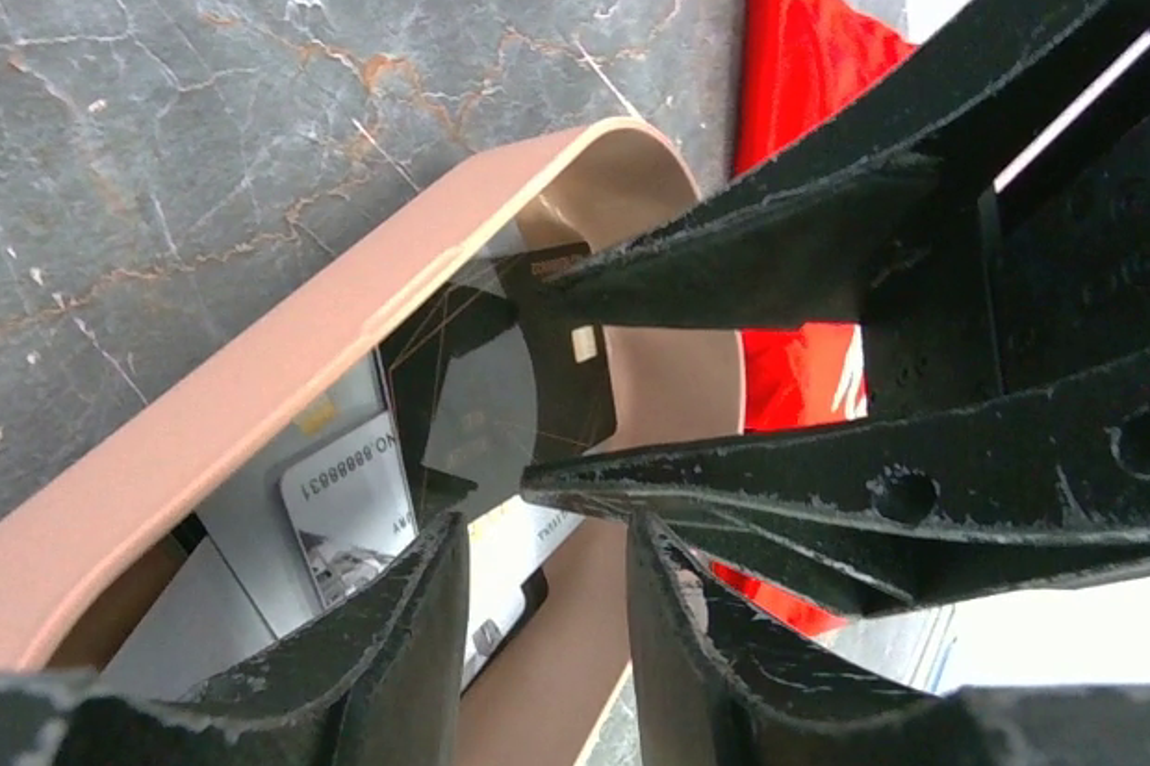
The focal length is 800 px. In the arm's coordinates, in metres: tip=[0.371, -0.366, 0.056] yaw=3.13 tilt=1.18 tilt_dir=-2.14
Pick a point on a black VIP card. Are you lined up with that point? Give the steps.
Black VIP card: at (494, 368)
Going straight down, the gripper lands at: (543, 527)
Error right in the image ~ 0.018 m (measured parallel to the ground, though from here the point appears left of the landing spot)
Error up in the image ~ 0.032 m
Image right, in the arm's axes = (cos(yaw), sin(yaw)) = (cos(3.13), sin(3.13)) = (-1.000, 0.012)
Image up, in the arm's axes = (-sin(yaw), cos(yaw)) = (-0.012, -1.000)
Move = error right * image right + error up * image up = 0.018 * (-1.000, 0.012) + 0.032 * (-0.012, -1.000) = (-0.018, -0.032) m
New position = tip + move = (0.371, -0.366) + (-0.018, -0.032) = (0.353, -0.398) m
Distance to move = sqrt((-0.018)**2 + (-0.032)**2) = 0.037 m
Lined up (within 0.02 m)? 0.037 >= 0.02, so no
